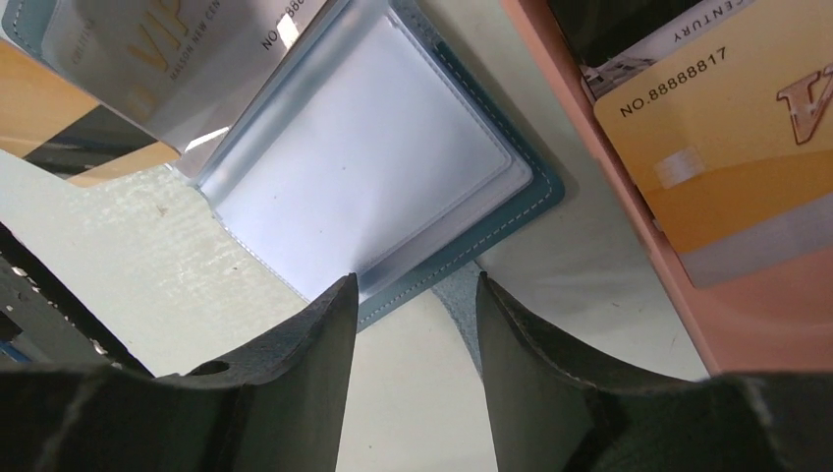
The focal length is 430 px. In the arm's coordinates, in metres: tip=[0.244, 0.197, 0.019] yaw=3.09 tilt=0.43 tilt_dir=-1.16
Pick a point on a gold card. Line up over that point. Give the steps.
Gold card: at (727, 147)
Spot straight below the gripper: (416, 280)
Offset right in the image ≈ 0.081 m
Offset up in the image ≈ 0.055 m
Image right, in the arm's axes = (cos(yaw), sin(yaw)) = (cos(3.09), sin(3.09)) = (-0.999, 0.052)
Image up, in the arm's axes = (-sin(yaw), cos(yaw)) = (-0.052, -0.999)
Move = offset right × image right + offset up × image up = 0.081 × (-0.999, 0.052) + 0.055 × (-0.052, -0.999) = (-0.084, -0.051) m
New position = tip + move = (0.244, 0.197) + (-0.084, -0.051) = (0.160, 0.146) m
Length of the move = √((-0.084)² + (-0.051)²) = 0.098 m
Already lined up (within 0.02 m)? 0.098 ≥ 0.02, so no
